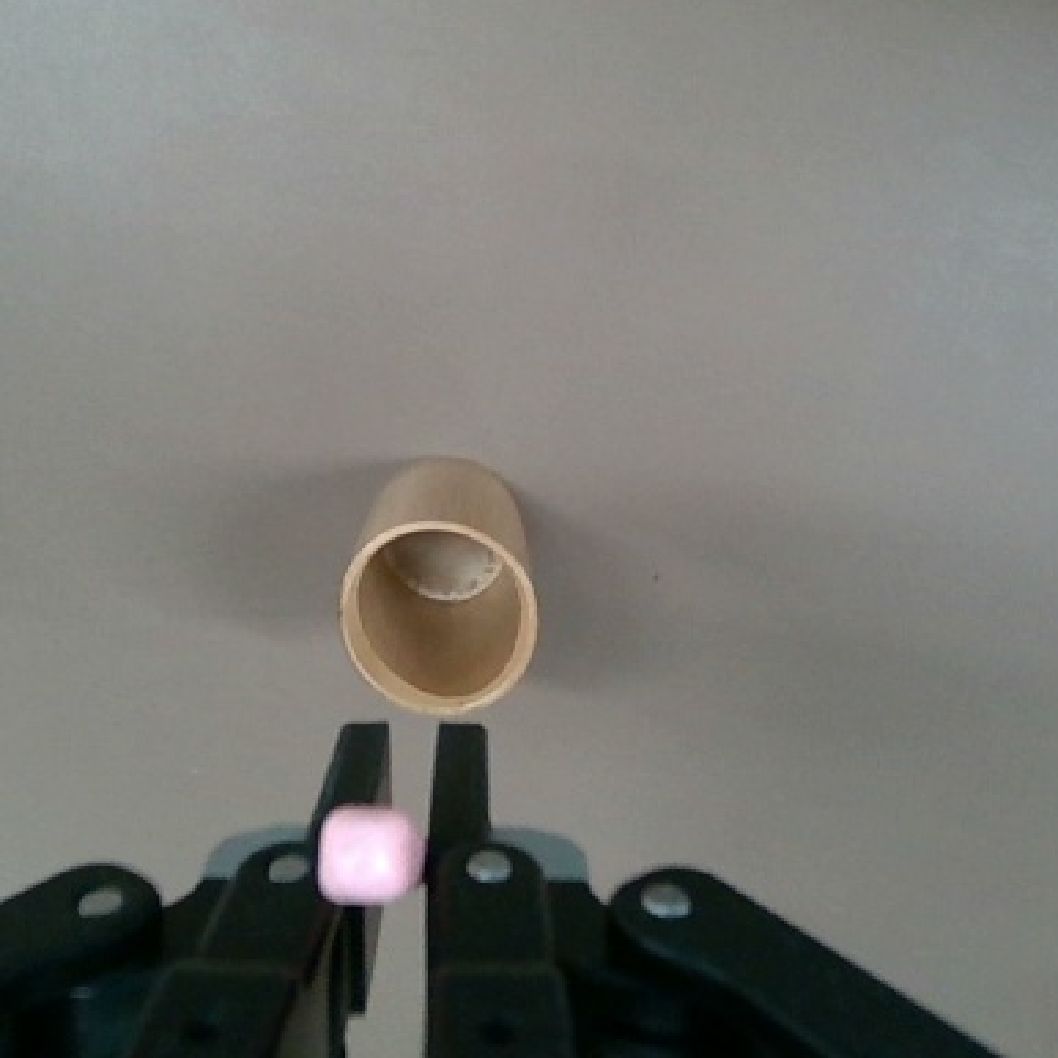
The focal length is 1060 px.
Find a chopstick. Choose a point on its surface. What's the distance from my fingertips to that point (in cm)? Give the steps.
Where the fingertips would meet: at (420, 790), depth: about 16.4 cm
Chopstick: at (368, 853), depth: about 11.8 cm
Ahead = object depth - fingertip depth = 11.8 - 16.4 = -4.6 cm
Right of the fingertips: about -0.3 cm
Down from the fingertips: about -0.9 cm
Total distance = sqrt(ahead^2 + right^2 + down^2) = sqrt((-4.6)^2 + (-0.3)^2 + (-0.9)^2) = 4.7 cm
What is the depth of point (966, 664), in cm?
55.4
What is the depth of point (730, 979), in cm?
9.7
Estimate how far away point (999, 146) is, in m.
0.511
